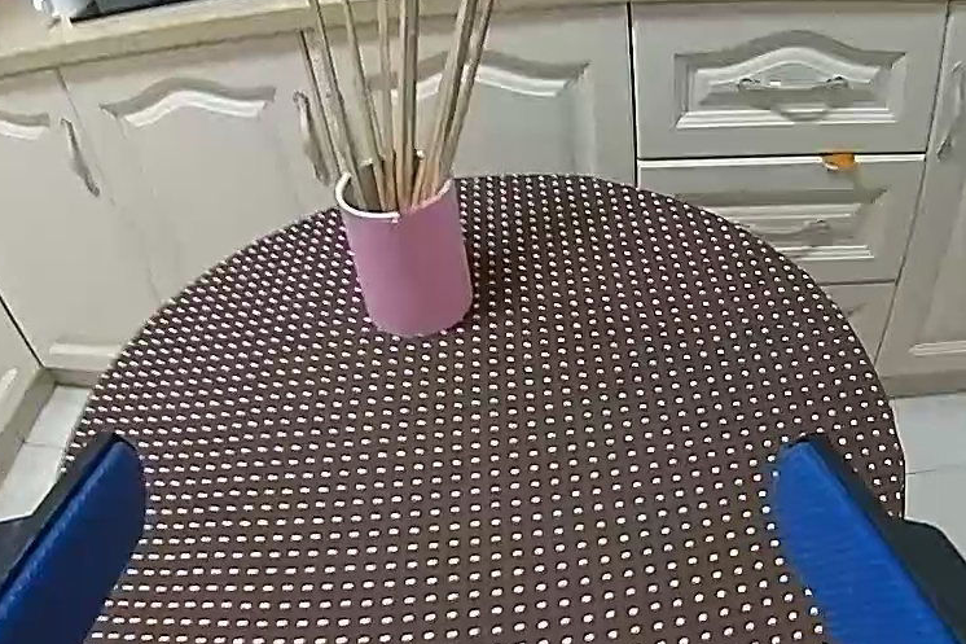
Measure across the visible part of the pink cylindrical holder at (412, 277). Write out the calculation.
Physical size ≈ 7.6 cm
Edge pixels: (354, 262), (464, 244)
Size in pixels = √((464 − 354)² + (262 − 244)²) = 111 px
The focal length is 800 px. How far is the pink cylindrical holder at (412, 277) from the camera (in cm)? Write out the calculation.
Distance from the camera = focal length × physical size / size in pixels = 800 × 7.6 / 111 = 54.8 cm
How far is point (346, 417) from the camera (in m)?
0.51
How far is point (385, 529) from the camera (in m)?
0.44
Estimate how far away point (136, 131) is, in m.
1.09
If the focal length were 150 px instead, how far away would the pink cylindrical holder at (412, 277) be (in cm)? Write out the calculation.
Distance from the camera = focal length × physical size / size in pixels = 150 × 7.6 / 111 = 10.3 cm
